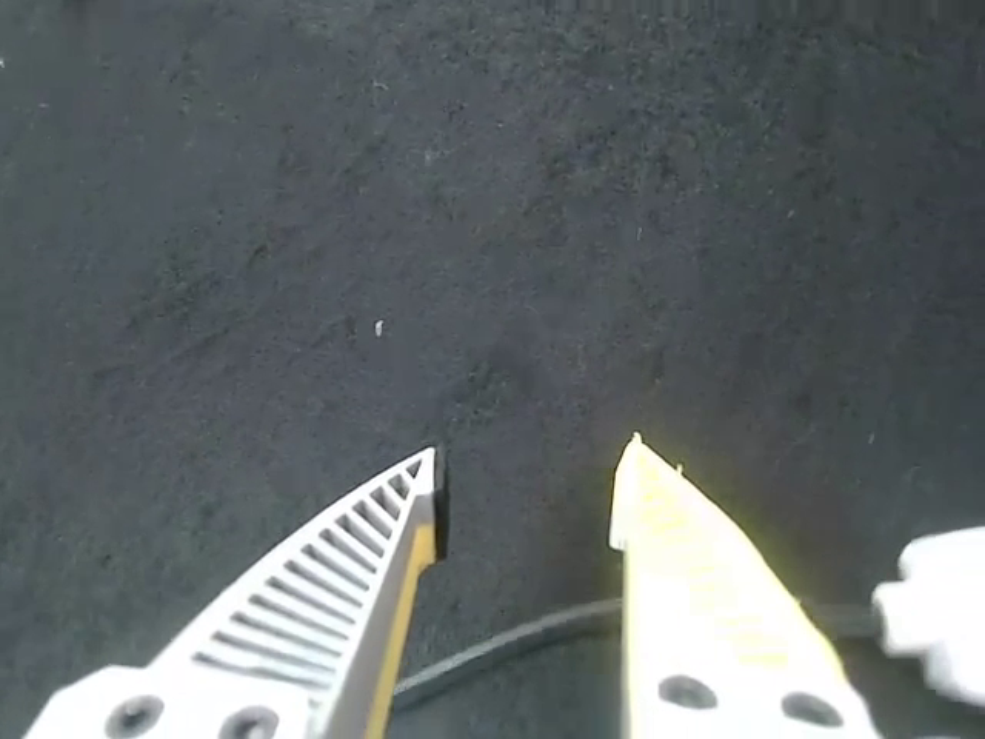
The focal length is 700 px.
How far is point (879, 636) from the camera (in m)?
0.14
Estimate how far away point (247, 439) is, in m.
0.18
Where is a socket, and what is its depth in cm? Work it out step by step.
Pixel: (939, 605)
Edges: (928, 536), (928, 685)
Span in the image = 685 − 536 = 149 px
Physical span ≈ 2.8 cm
Depth = focal length × physical span ÷ span in the image = 700 × 2.8 ÷ 149 = 13.2 cm
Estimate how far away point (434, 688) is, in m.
0.15
